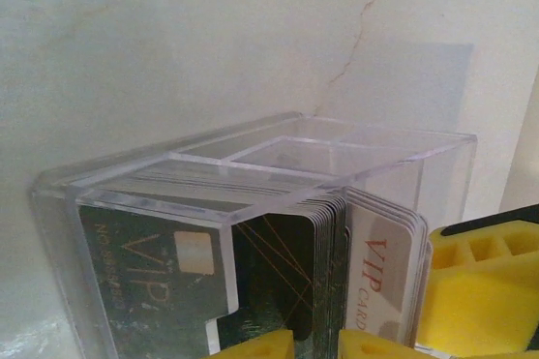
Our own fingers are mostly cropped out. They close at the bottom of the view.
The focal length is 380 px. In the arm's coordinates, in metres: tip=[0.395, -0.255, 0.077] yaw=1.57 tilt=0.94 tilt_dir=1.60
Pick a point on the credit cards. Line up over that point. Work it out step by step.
Credit cards: pixel (290, 255)
Where the gripper would land: (306, 342)
Gap right in the picture ≈ 0.000 m
Gap up in the picture ≈ 0.023 m
Picture right, in the arm's axes = (cos(yaw), sin(yaw)) = (cos(1.57), sin(1.57)) = (0.001, 1.000)
Picture up, in the arm's axes = (-sin(yaw), cos(yaw)) = (-1.000, 0.001)
Move = gap right × picture right + gap up × picture up = 0.000 × (0.001, 1.000) + 0.023 × (-1.000, 0.001) = (-0.023, 0.000) m
Goal = tip + move = (0.395, -0.255) + (-0.023, 0.000) = (0.372, -0.255) m
Distance to move = √((-0.023)² + 0.000²) = 0.023 m
Lined up to begin with (within 0.02 m)? 0.023 ≥ 0.02, so no
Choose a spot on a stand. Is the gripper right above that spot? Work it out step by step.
Stand: pixel (290, 139)
Where the gripper would land: (306, 342)
Gap right in the picture ≈ 0.053 m (as if seen from straight overhead; perspective puts the point's pixel left of the landing spot)
Gap up in the picture ≈ 0.033 m
Picture right, in the arm's axes = (cos(yaw), sin(yaw)) = (cos(1.57), sin(1.57)) = (0.001, 1.000)
Picture up, in the arm's axes = (-sin(yaw), cos(yaw)) = (-1.000, 0.001)
Move = gap right × picture right + gap up × picture up = 0.053 × (0.001, 1.000) + 0.033 × (-1.000, 0.001) = (-0.033, 0.053) m
Goal = tip + move = (0.395, -0.255) + (-0.033, 0.053) = (0.362, -0.202) m
Distance to move = √((-0.033)² + 0.053²) = 0.062 m
Lined up (within 0.02 m)? 0.062 ≥ 0.02, so no
